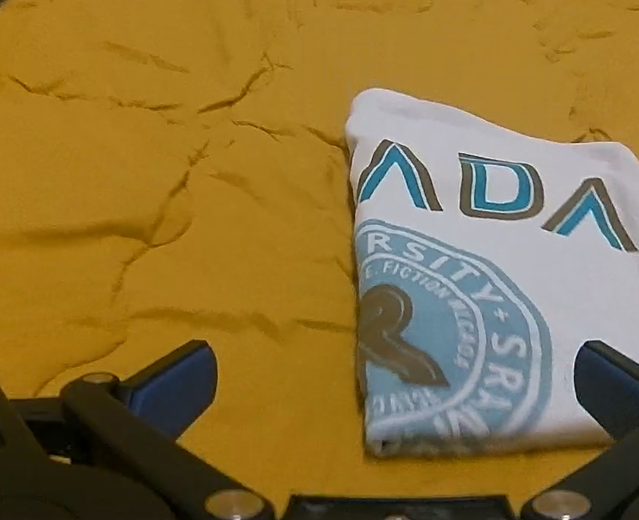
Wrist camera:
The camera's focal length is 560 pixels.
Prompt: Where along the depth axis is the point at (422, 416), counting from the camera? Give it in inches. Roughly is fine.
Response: It's 10 in away.

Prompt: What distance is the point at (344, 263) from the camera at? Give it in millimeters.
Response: Roughly 367 mm.

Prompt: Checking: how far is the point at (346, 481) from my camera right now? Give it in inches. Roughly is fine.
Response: It's roughly 10 in from the lens.

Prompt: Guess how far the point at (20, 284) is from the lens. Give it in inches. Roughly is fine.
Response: I'd say 12 in.

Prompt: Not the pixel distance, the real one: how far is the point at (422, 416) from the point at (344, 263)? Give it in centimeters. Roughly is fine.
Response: Somewhere around 14 cm.

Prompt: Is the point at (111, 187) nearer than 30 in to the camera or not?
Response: Yes

